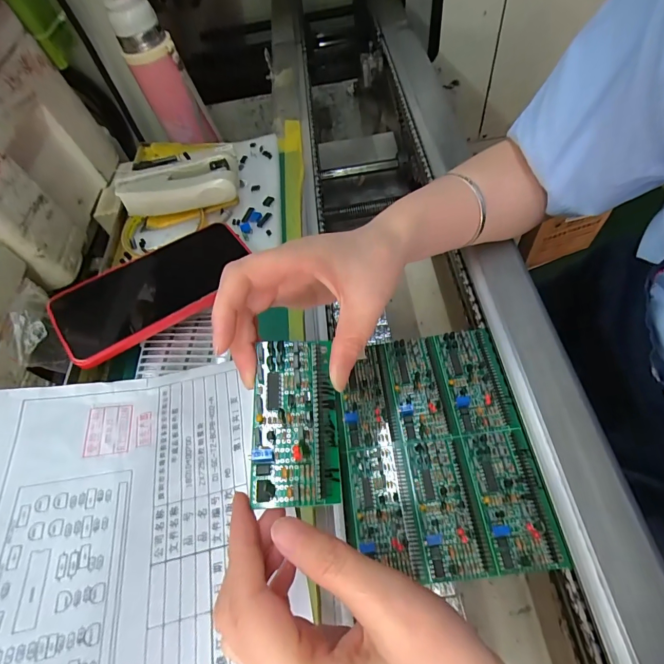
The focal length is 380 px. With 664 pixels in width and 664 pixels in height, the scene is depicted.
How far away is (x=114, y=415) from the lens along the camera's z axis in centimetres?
28.7

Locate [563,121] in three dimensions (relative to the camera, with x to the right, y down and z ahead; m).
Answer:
(0.159, -0.144, 0.259)

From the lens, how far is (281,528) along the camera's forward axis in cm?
16.2

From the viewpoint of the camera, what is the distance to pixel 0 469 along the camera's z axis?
0.252 m

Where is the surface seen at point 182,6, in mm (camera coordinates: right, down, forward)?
(-352, -768, 915)

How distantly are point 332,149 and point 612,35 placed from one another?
0.468m

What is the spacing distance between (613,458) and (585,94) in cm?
23.2

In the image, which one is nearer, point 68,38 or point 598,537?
point 598,537

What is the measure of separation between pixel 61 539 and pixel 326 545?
0.606 feet

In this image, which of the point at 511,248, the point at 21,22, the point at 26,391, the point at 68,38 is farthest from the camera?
the point at 68,38

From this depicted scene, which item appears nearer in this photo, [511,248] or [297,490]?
[297,490]

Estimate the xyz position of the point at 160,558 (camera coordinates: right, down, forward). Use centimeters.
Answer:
(-10.3, 13.6, 23.4)

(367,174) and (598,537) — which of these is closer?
(598,537)

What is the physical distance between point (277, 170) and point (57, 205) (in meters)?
0.255

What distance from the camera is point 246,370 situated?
0.658 feet

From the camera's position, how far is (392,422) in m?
0.283

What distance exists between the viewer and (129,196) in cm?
37.3

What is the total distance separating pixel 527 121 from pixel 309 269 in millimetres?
220

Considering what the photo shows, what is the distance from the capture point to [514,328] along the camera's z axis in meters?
0.296

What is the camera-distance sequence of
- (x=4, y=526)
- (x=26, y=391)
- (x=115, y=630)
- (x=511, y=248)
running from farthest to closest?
(x=511, y=248), (x=26, y=391), (x=4, y=526), (x=115, y=630)

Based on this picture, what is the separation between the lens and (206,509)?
9.88 inches

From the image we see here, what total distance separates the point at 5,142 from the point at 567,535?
579mm

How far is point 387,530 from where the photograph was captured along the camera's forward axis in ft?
0.806
